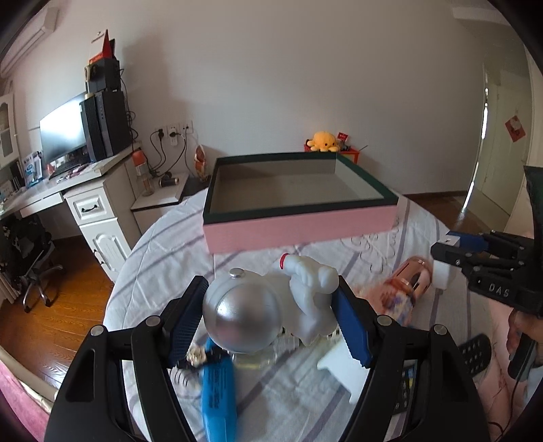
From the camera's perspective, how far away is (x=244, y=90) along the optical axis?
1.090 meters

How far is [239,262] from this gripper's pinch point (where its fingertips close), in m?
0.128

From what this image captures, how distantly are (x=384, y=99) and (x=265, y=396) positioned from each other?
1813mm

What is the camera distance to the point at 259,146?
1.308 meters

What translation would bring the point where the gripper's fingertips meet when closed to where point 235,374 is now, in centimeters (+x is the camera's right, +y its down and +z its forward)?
(-2.5, 9.0, 0.9)

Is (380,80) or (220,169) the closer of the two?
(220,169)

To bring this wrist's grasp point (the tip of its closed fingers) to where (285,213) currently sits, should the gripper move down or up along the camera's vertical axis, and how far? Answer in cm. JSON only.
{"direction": "up", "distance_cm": 4.7}

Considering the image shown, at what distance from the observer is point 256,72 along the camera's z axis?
3.394 feet

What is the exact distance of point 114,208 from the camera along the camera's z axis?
31.79 inches

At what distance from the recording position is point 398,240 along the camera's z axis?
0.886 feet

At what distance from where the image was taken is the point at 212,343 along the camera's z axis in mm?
150

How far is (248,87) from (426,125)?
5.421ft

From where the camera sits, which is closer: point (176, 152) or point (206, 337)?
point (206, 337)

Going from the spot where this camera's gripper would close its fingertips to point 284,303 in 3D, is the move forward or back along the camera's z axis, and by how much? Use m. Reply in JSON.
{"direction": "back", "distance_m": 0.035}

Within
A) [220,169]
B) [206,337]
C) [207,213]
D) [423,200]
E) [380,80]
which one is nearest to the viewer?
[206,337]

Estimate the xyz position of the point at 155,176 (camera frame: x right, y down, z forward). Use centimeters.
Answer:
(-73.5, -31.5, 122.4)

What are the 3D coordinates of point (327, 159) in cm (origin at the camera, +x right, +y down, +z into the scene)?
(14.1, -15.0, 45.7)

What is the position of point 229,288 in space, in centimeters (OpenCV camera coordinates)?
(-1.7, 2.9, 8.9)

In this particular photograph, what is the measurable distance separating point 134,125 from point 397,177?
2170mm

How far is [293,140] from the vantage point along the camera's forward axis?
4.341ft

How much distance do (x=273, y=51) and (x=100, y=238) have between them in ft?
4.836

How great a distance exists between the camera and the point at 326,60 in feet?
3.396

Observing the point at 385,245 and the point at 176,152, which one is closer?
the point at 385,245

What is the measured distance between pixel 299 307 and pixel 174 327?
56 mm

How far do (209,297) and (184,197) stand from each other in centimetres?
109.8

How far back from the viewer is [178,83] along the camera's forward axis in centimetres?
97.4

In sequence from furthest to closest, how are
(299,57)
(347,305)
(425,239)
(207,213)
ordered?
(299,57), (425,239), (207,213), (347,305)
